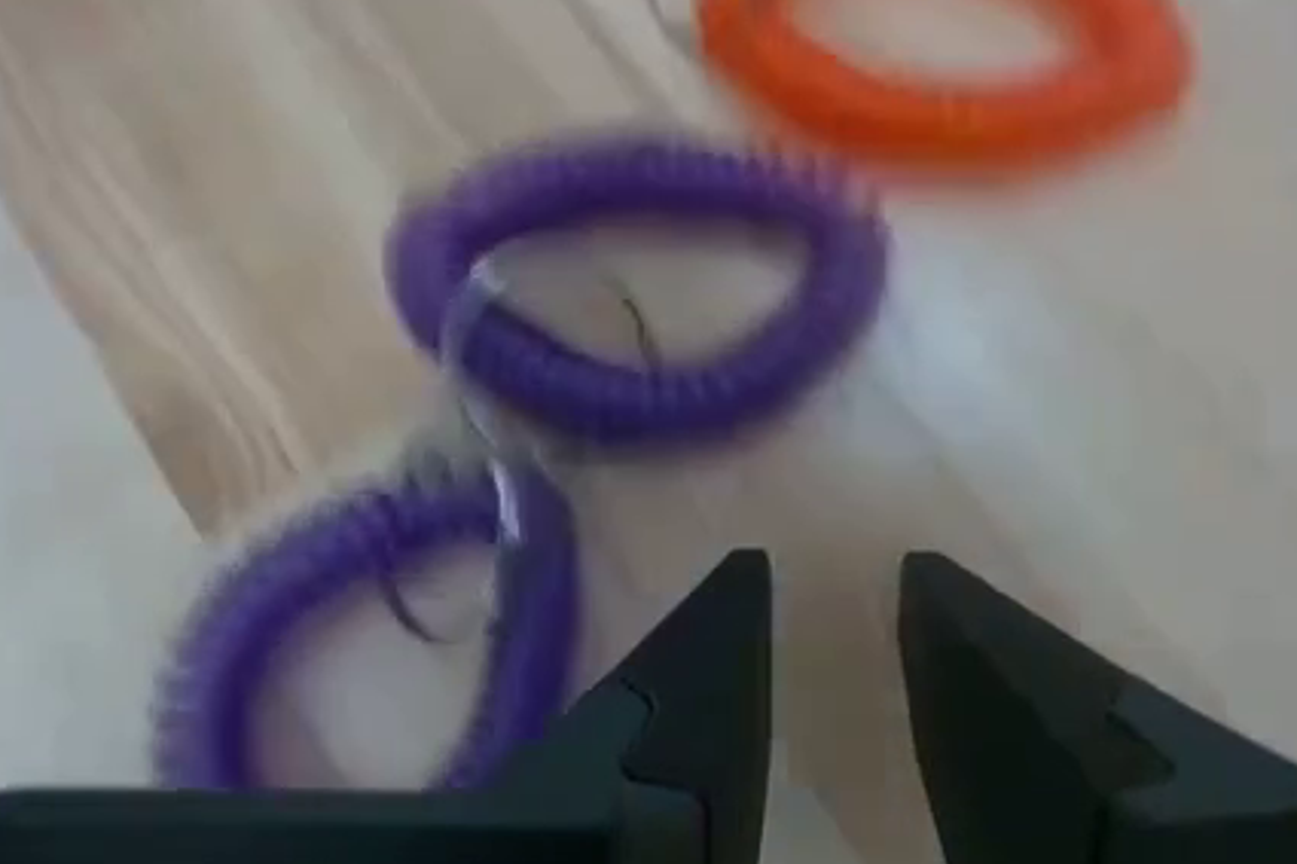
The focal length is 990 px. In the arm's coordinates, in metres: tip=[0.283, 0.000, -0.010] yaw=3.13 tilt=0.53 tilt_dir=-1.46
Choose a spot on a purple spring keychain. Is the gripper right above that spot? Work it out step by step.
Purple spring keychain: at (572, 181)
Spot straight below the gripper: (837, 585)
Offset right in the picture ≈ -0.032 m
Offset up in the picture ≈ 0.048 m
Picture right, in the arm's axes = (cos(yaw), sin(yaw)) = (cos(3.13), sin(3.13)) = (-1.000, 0.012)
Picture up, in the arm's axes = (-sin(yaw), cos(yaw)) = (-0.012, -1.000)
Move = offset right · picture right + offset up · picture up = -0.032 · (-1.000, 0.012) + 0.048 · (-0.012, -1.000) = (0.031, -0.048) m
New position = tip + move = (0.283, 0.000) + (0.031, -0.048) = (0.314, -0.048) m
Distance to move = √(0.031² + (-0.048)²) = 0.057 m
Lined up (within 0.02 m)? 0.057 ≥ 0.02, so no
